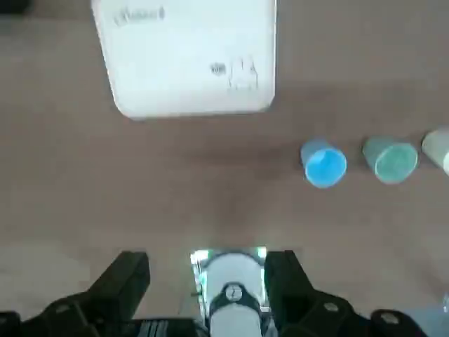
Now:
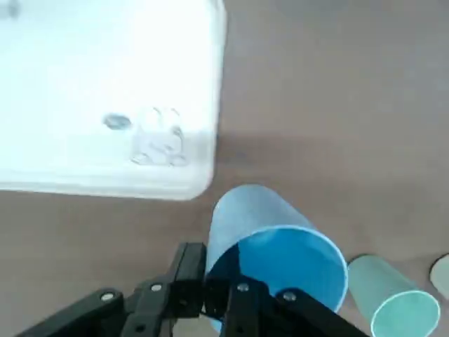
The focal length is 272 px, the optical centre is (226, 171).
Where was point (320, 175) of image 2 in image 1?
[341, 85]
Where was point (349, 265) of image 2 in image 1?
[364, 143]
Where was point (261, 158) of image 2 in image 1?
[303, 79]
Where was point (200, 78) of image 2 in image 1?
[264, 35]
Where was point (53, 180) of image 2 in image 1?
[186, 107]
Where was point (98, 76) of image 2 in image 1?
[207, 43]
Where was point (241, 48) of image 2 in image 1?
[287, 12]
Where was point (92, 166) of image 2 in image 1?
[206, 97]
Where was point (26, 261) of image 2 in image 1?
[173, 157]
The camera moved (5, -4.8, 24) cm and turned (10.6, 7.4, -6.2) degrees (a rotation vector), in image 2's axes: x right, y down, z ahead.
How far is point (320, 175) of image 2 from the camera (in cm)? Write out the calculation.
In image 1: (341, 85)
Lens distortion: small
With the camera's turn undone = (341, 85) rotated by (-10.6, -7.4, 6.2) degrees = (304, 150)
Parallax in y = 150 - 175 = -25 px
Pixels from centre = 150 - 171 = -21 px
Depth = (focal length * move down - pixels from centre * move ahead) / parallax = (272 * (-4.8) - (-21) * 24) / (-25) = (-1305.6 - (-504)) / (-25) = -801.6 / (-25) = 32.1 cm
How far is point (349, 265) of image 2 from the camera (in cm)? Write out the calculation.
In image 1: (364, 143)
Lens distortion: small
With the camera's turn undone = (364, 143) rotated by (-10.6, -7.4, 6.2) degrees = (322, 206)
Parallax in y = 206 - 265 = -59 px
Pixels from centre = 206 - 171 = 35 px
Depth = (focal length * move down - pixels from centre * move ahead) / parallax = (272 * (-4.8) - 35 * 24) / (-59) = (-1305.6 - 840) / (-59) = -2145.6 / (-59) = 36.4 cm
